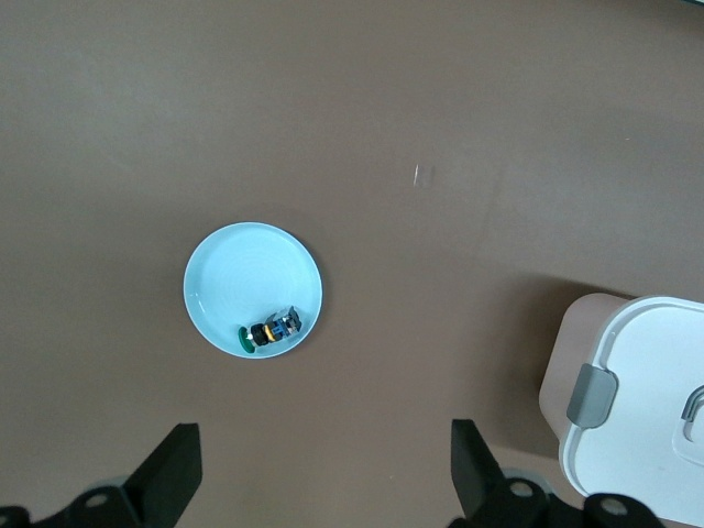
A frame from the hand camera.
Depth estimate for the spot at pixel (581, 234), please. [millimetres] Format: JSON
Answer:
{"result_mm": 563}
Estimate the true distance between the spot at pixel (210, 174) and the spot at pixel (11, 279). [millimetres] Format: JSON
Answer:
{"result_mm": 322}
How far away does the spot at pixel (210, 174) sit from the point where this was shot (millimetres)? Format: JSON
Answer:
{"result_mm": 561}
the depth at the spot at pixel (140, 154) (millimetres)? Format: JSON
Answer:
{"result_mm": 559}
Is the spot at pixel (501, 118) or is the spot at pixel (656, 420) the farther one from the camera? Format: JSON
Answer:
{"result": "spot at pixel (501, 118)"}
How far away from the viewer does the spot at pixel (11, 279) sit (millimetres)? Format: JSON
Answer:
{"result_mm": 589}
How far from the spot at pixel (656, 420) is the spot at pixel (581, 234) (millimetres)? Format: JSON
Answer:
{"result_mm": 239}
